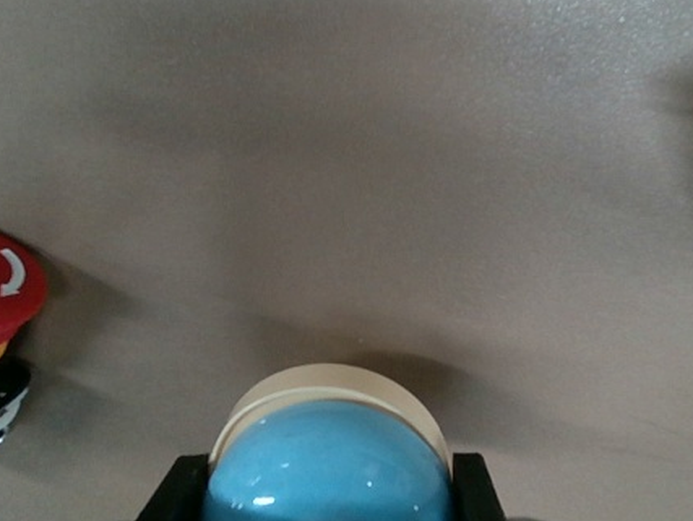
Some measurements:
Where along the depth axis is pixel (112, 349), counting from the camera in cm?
17.6 cm
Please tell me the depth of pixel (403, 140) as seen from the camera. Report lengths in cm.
14.7 cm
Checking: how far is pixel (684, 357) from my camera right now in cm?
15.9 cm
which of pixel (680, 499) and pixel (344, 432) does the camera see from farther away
pixel (680, 499)
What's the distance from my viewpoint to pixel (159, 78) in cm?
14.8 cm
